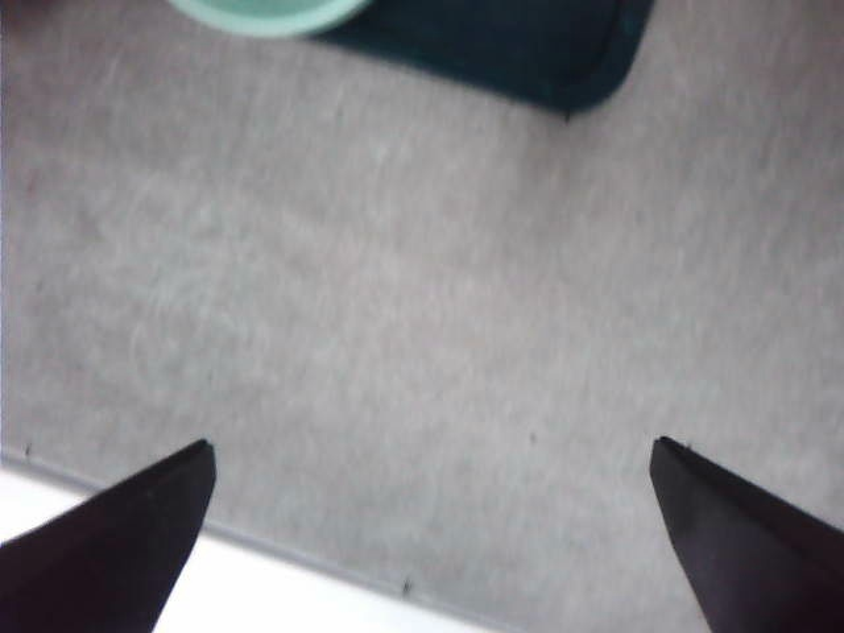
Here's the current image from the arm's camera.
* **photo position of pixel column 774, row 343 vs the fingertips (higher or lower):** higher
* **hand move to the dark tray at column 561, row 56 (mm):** right by 55 / up by 83 / forward by 175
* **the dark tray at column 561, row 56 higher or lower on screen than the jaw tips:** higher
